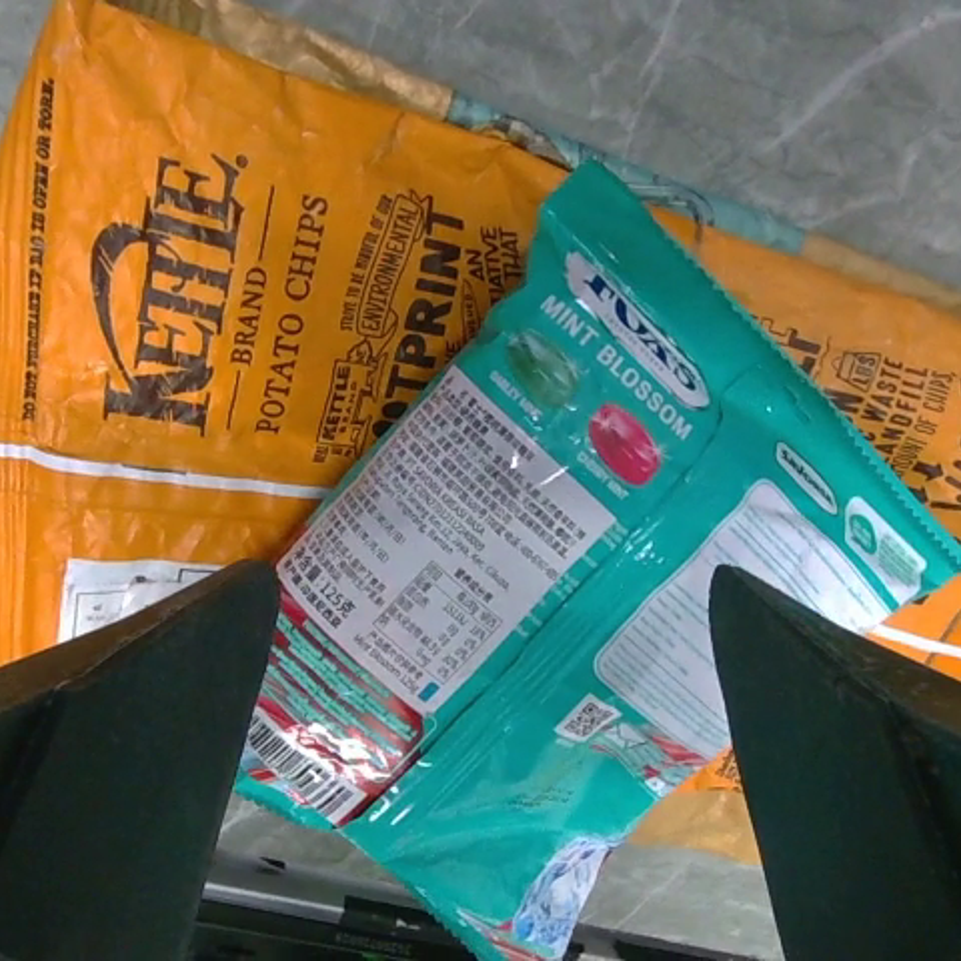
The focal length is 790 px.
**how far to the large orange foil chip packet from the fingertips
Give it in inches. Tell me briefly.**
Something like 3.3 inches.

